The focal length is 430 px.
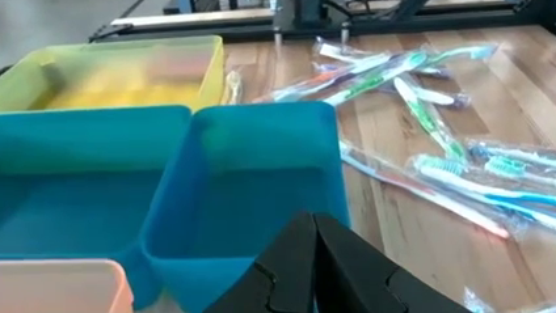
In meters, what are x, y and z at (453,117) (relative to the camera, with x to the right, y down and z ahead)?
(0.195, -0.044, 0.474)

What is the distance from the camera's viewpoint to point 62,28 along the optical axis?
358.3 cm

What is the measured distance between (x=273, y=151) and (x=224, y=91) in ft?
0.560

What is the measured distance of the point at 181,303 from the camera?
0.934ft

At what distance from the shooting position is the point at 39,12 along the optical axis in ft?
13.291

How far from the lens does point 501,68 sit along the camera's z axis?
1.841 feet

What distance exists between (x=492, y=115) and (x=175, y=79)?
41.1 cm

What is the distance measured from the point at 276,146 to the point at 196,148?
75mm

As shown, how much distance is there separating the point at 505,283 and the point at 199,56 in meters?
0.456

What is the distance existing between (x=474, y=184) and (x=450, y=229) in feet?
0.188

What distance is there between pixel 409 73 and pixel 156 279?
0.422 meters

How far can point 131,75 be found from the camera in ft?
1.992

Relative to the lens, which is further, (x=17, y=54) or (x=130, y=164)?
(x=17, y=54)

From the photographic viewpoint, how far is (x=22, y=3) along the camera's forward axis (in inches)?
172.76

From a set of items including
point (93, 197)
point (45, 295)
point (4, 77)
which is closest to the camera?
point (45, 295)

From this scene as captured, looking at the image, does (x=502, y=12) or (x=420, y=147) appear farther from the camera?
(x=502, y=12)

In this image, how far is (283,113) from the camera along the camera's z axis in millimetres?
389

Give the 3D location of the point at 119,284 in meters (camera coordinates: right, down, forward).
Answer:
(-0.092, 0.075, 0.244)

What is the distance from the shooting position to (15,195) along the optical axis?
0.416m

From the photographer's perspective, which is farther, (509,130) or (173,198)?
(509,130)

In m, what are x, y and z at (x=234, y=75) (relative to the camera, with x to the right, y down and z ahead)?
(-0.059, -0.109, 0.573)

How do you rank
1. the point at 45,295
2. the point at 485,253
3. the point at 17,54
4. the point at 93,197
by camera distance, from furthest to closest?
the point at 17,54, the point at 93,197, the point at 485,253, the point at 45,295

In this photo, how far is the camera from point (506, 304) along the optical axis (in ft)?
0.902
